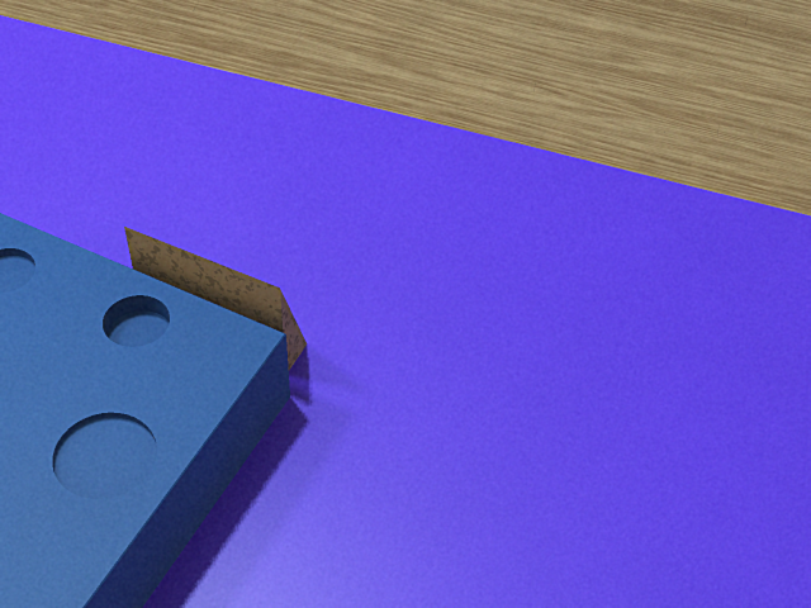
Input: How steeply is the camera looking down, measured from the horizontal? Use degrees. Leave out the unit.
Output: 50
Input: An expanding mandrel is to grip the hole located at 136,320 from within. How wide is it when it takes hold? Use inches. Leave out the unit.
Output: 1.0
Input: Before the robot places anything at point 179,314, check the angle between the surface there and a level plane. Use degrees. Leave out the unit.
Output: 0
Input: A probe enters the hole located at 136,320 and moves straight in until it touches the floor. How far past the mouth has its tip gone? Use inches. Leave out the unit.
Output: 0.4
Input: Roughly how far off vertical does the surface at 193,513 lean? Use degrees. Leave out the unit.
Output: 0
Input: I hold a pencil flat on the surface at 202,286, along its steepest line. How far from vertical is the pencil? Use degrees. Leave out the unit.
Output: 0
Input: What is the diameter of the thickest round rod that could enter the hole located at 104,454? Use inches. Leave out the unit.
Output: 1.4
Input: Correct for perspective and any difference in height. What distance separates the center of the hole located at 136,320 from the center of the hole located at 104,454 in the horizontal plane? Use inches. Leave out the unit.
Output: 2.4
